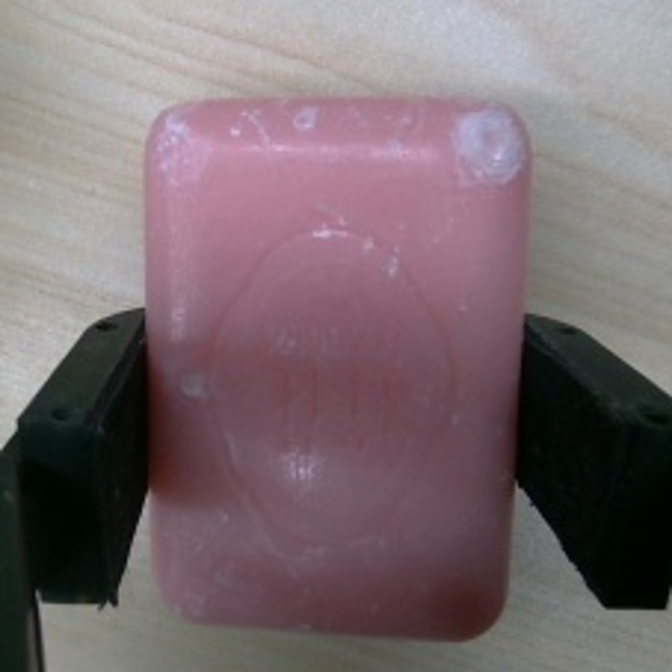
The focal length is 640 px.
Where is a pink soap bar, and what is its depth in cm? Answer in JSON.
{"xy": [336, 205], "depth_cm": 7.6}
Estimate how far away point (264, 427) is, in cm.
8.0
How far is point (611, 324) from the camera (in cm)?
11.4
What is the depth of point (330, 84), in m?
0.11
